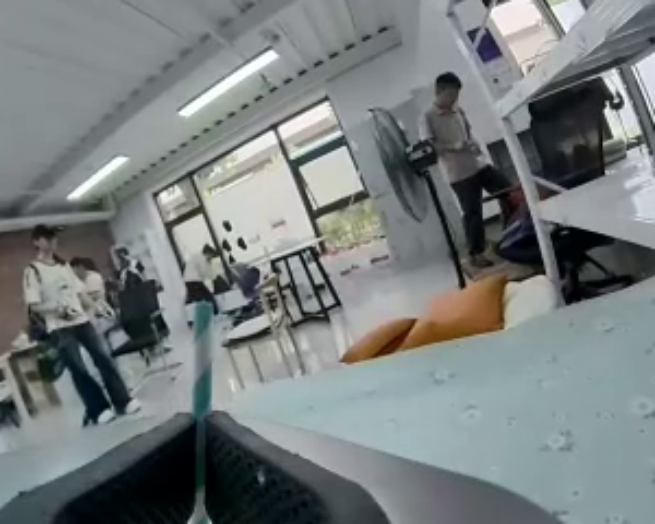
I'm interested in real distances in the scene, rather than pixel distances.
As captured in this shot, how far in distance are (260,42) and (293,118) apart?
1.35 m

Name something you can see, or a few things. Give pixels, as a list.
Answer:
- straw [197, 374]

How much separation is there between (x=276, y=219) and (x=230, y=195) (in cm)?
74.4

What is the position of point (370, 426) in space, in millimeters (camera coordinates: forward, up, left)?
(344, -170, -52)

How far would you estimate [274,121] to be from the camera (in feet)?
14.50

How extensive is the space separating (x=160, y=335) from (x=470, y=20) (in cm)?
517.8

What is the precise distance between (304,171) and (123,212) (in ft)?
8.91

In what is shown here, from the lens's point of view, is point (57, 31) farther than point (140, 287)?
No

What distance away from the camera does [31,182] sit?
314.1 cm

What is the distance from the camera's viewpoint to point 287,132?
14.564 ft

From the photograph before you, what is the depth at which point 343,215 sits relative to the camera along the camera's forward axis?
461.0 cm

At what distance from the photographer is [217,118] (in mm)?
4315

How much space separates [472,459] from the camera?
0.844 ft

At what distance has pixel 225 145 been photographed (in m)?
4.38

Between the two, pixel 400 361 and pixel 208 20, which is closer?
pixel 400 361

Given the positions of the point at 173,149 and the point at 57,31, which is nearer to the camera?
the point at 57,31

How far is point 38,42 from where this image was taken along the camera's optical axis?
4.850 ft

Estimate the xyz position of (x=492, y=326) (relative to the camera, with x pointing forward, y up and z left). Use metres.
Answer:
(1.148, -0.210, -0.561)
